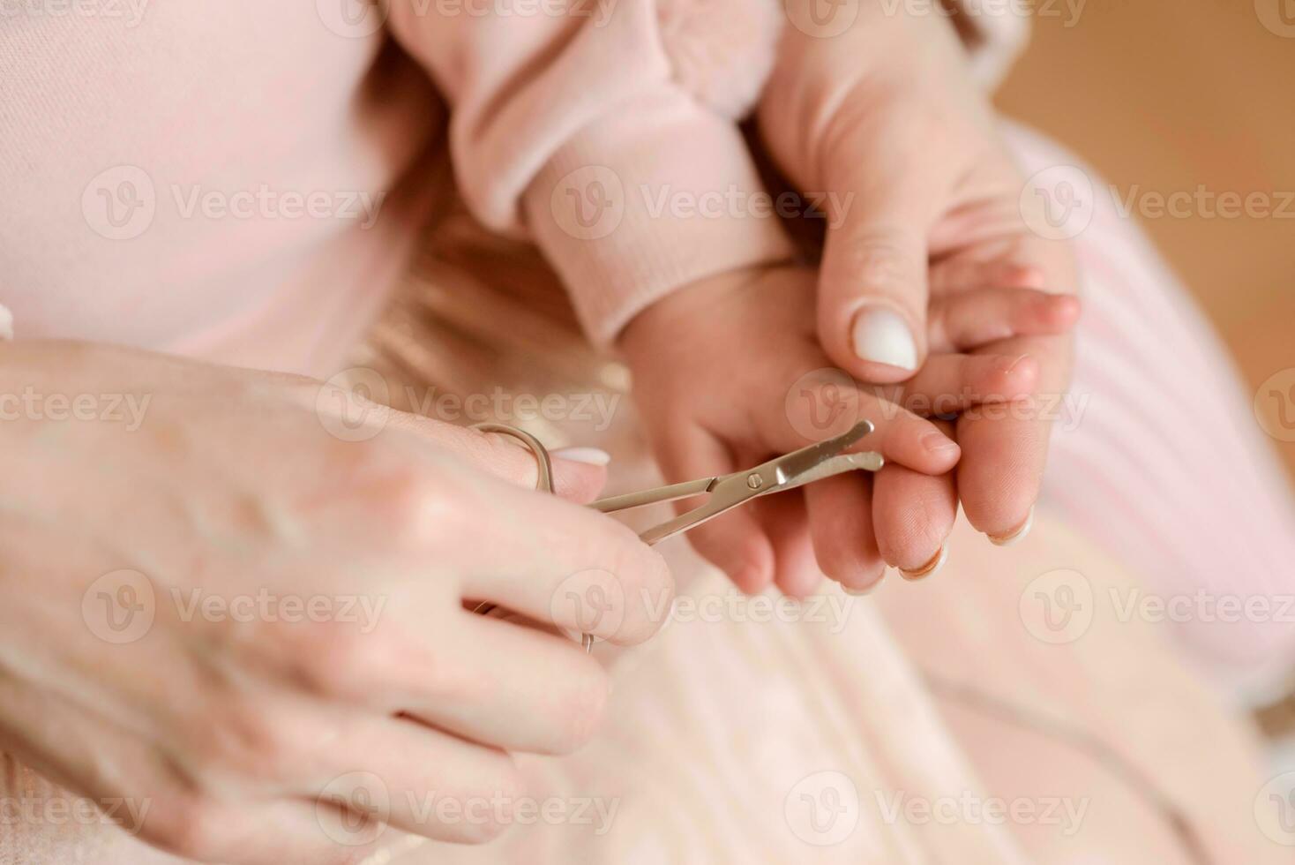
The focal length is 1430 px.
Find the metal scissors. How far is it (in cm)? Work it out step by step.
Location: (715, 487)
Opposite edges: (475, 612), (882, 460)
Size in the image = sqrt((882 - 475)^2 + (612 - 460)^2) = 434 px
Actual size: about 7.8 cm
Distance = focal length * actual size / size in the image = 1430 * 7.8 / 434 = 25.7 cm
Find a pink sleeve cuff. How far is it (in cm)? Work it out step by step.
Location: (649, 208)
Opposite edges: (545, 252), (750, 162)
Size in the image = sqrt((750 - 545)^2 + (252 - 162)^2) = 224 px
Actual size: about 4.8 cm
Distance = focal length * actual size / size in the image = 1430 * 4.8 / 224 = 30.6 cm
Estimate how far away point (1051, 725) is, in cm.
36.1
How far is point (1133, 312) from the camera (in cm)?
38.7
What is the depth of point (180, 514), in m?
0.214
